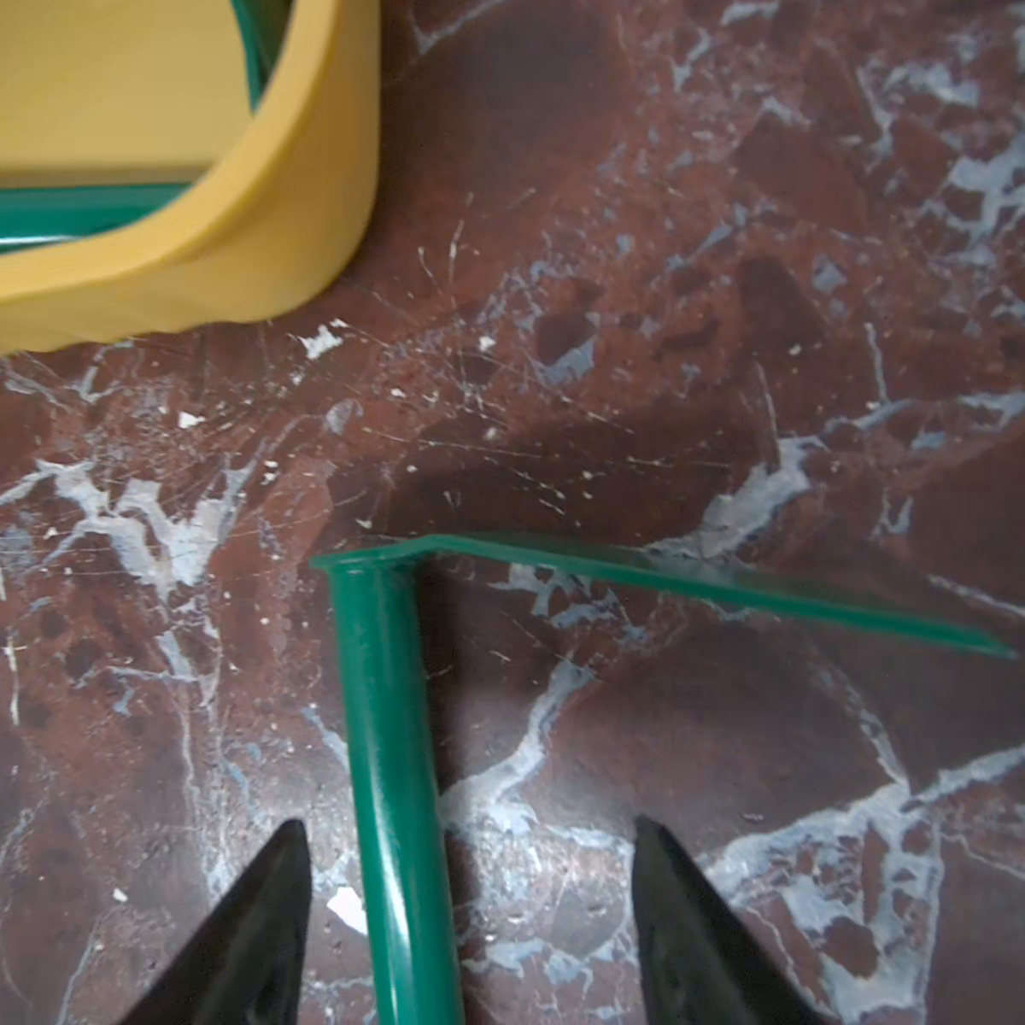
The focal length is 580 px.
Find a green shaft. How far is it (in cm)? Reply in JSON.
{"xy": [374, 588], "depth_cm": 14.8}
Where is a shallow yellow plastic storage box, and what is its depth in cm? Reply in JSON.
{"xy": [26, 90], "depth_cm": 19.7}
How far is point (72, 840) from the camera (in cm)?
19.0
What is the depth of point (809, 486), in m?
0.155
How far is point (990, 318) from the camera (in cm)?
14.9
